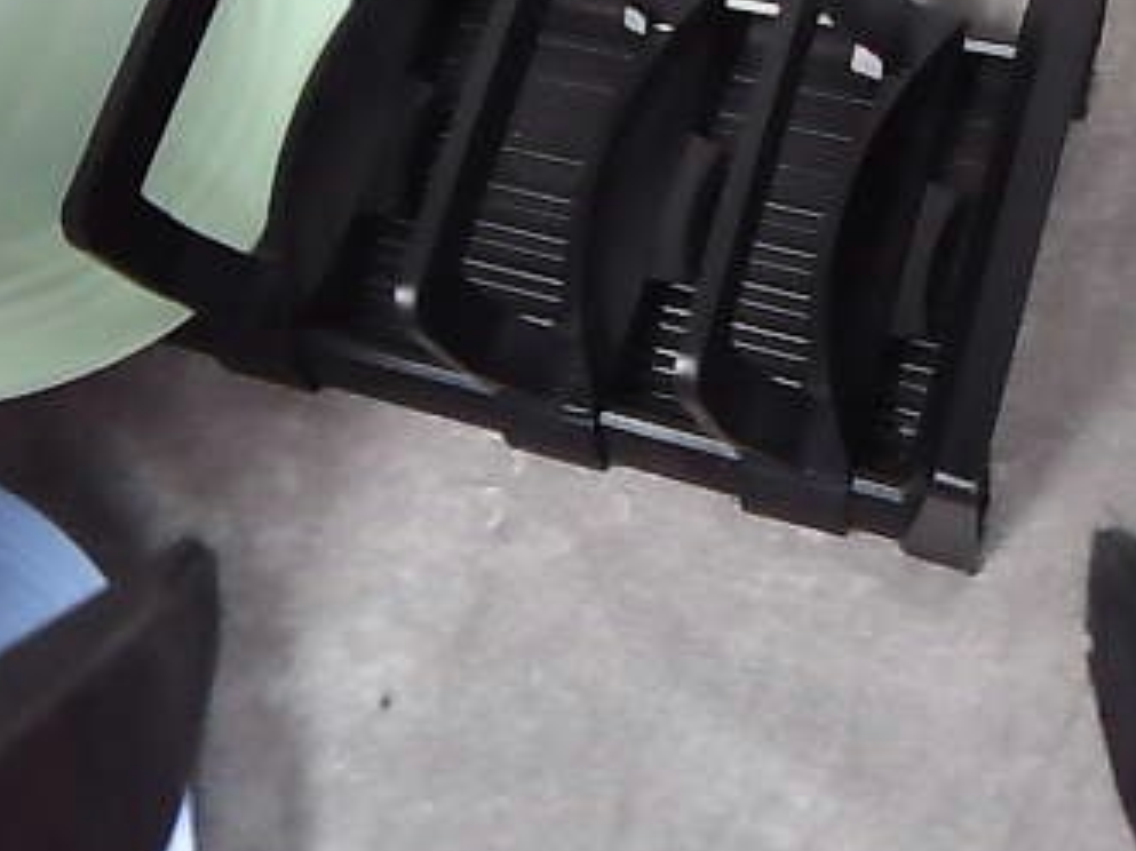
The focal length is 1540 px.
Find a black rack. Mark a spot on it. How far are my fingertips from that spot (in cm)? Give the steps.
Where the fingertips would meet: at (664, 586), depth ≈ 12.3 cm
Black rack: at (619, 211), depth ≈ 33.6 cm
Forward = object depth − fingertip depth = 33.6 − 12.3 = 21.3 cm
Right of the fingertips ≈ -0.8 cm
Down from the fingertips ≈ -3.1 cm
Straight-line distance = √(forward² + right² + down²) = √(21.3² + (-0.8)² + (-3.1)²) = 21.5 cm
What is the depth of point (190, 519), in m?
0.357
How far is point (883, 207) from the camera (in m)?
0.329
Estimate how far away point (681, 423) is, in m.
0.325
